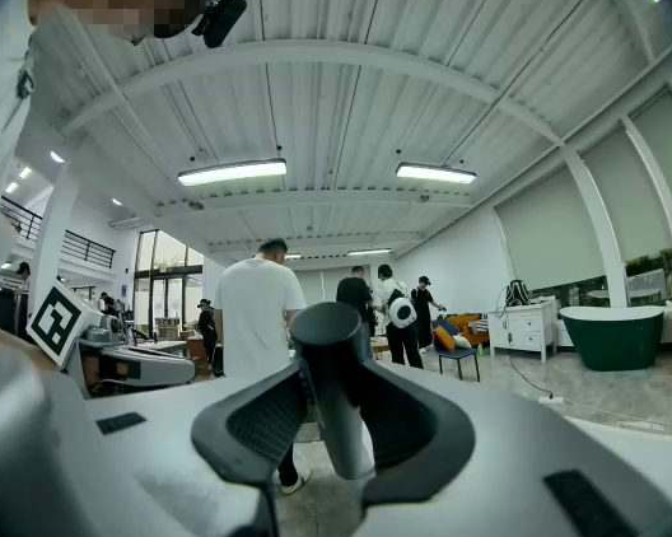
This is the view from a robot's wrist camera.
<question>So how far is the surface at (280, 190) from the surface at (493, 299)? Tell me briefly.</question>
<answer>Somewhere around 13.5 ft.</answer>
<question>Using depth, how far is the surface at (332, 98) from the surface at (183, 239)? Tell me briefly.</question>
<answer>About 12.2 ft, straight-line.</answer>
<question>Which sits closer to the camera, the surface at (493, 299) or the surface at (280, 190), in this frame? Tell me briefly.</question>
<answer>The surface at (280, 190) is closer to the camera.</answer>
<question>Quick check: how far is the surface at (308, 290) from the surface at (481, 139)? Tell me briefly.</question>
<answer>About 15.6 ft, straight-line.</answer>
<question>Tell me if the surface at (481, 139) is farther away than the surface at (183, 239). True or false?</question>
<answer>false</answer>
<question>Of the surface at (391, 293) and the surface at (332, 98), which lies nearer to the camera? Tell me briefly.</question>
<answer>Looks like the surface at (332, 98).</answer>
